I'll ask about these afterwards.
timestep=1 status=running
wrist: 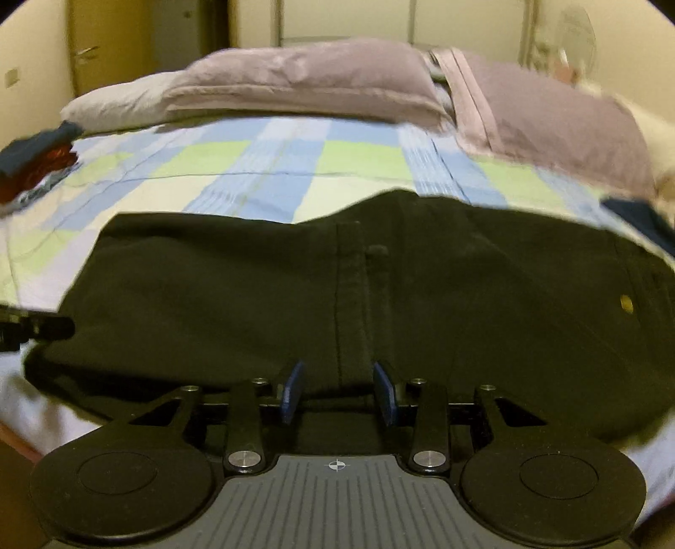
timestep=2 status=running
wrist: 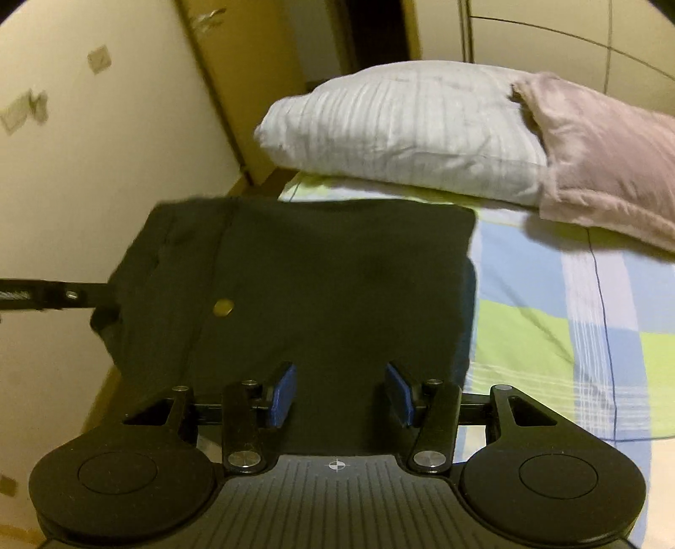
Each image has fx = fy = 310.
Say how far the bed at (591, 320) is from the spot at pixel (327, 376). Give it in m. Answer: 0.389
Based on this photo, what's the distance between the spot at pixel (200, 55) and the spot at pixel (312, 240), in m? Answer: 1.531
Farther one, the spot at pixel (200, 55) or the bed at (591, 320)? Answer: spot at pixel (200, 55)
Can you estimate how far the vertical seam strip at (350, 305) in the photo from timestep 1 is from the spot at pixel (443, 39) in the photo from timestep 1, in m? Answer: 2.219
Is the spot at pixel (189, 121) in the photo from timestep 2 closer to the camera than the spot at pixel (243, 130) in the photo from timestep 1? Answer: no
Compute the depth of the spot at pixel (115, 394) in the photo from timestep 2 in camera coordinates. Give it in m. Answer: 1.012
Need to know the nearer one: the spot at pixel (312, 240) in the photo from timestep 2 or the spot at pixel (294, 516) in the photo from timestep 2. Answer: spot at pixel (294, 516) in the photo from timestep 2
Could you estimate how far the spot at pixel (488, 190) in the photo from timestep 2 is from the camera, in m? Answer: 0.471
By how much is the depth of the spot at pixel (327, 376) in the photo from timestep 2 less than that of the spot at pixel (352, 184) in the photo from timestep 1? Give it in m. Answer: 0.227
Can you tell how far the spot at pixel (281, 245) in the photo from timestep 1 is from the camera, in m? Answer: 0.225
